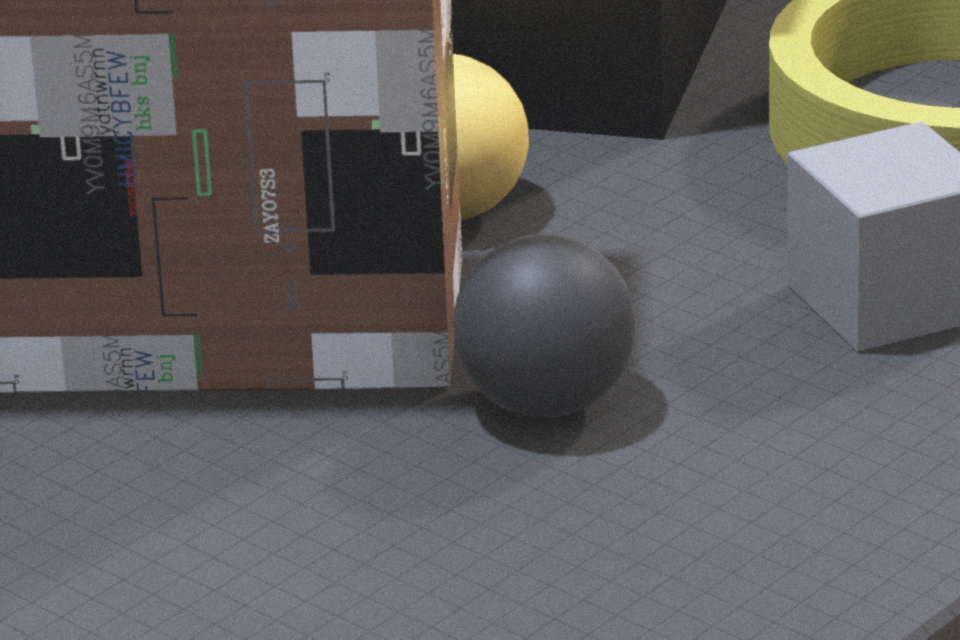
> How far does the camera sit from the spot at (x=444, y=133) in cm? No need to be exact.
86
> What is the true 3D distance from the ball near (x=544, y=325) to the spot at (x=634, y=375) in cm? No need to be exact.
5
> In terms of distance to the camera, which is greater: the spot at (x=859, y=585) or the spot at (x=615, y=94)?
spot at (x=615, y=94)
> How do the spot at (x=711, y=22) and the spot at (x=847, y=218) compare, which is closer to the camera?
spot at (x=847, y=218)
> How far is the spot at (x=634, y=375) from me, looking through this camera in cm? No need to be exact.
88
